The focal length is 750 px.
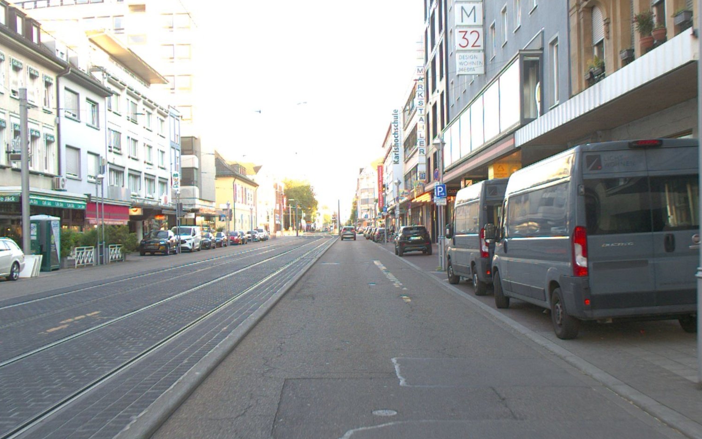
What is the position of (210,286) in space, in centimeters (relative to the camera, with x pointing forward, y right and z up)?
(1953, -361, -164)

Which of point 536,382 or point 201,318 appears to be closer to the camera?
point 536,382

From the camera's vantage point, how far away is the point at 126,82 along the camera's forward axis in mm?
56676

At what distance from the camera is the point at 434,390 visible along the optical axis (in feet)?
23.3

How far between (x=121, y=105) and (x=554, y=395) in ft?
178

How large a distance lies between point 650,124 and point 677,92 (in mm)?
2940

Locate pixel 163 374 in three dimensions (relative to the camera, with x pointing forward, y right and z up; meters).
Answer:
(7.49, -1.85, -1.46)

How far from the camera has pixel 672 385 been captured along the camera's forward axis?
7.00 m

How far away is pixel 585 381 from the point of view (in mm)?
7544

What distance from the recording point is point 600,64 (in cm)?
1956

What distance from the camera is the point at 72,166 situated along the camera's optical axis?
45.6 meters

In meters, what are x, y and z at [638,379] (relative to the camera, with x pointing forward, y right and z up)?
(7.34, 2.84, -1.51)

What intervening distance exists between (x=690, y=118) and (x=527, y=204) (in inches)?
193

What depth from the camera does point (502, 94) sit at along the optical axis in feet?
104

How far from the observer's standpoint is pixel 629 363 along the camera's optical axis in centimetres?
817

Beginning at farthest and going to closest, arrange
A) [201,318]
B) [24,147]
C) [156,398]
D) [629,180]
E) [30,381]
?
1. [24,147]
2. [201,318]
3. [629,180]
4. [30,381]
5. [156,398]

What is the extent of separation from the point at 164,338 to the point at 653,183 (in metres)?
6.64

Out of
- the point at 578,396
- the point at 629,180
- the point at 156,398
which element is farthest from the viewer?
the point at 629,180

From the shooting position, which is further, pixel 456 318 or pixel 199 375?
pixel 456 318

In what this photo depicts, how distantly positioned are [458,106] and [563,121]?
27.6m

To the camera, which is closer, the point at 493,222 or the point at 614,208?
the point at 614,208

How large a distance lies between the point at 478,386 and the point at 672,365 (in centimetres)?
228

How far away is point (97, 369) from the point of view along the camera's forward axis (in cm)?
796
